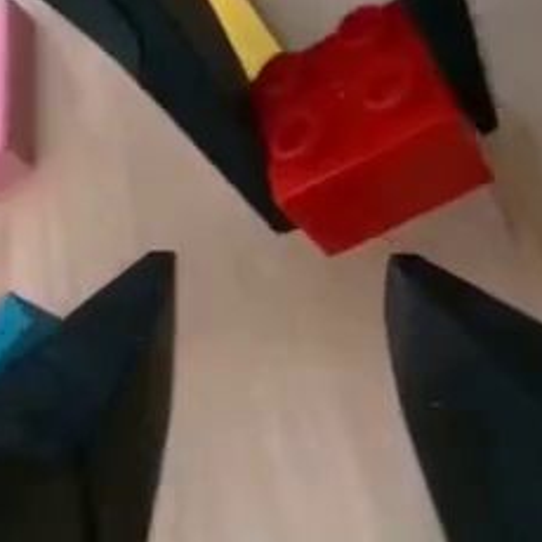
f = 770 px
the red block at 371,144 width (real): 1.2in
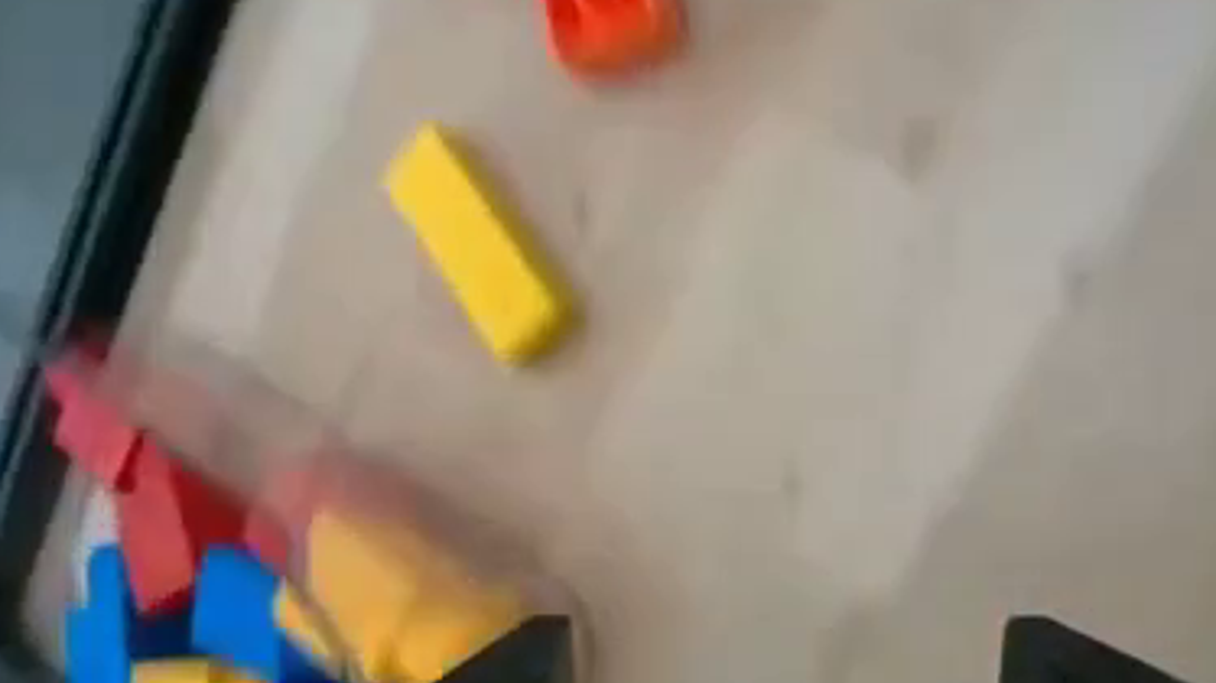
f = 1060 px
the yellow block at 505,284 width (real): 1.1in
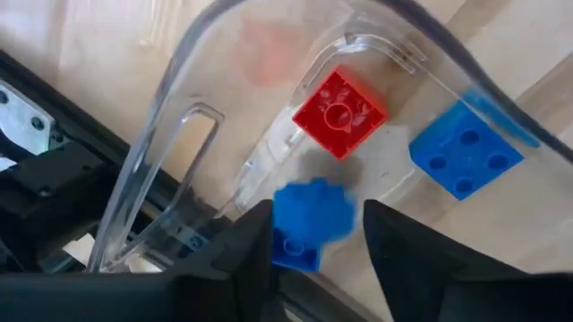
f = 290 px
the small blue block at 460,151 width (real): 1.4in
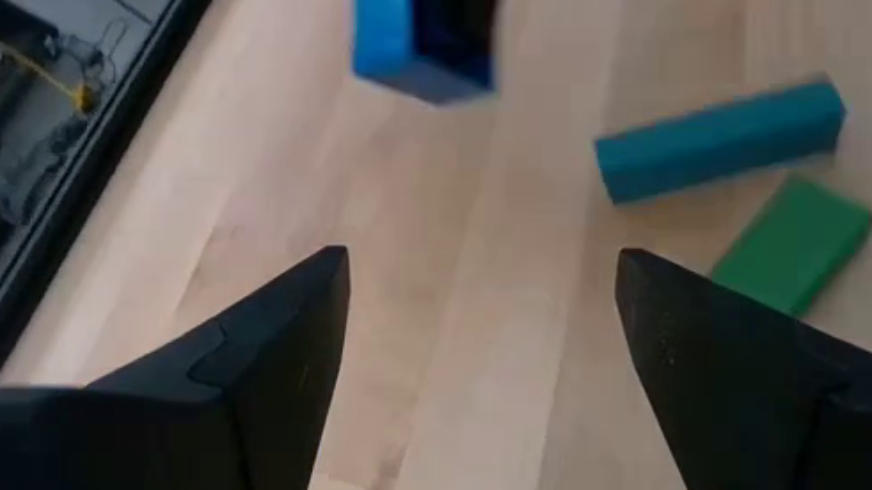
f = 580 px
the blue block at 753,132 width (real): 0.9in
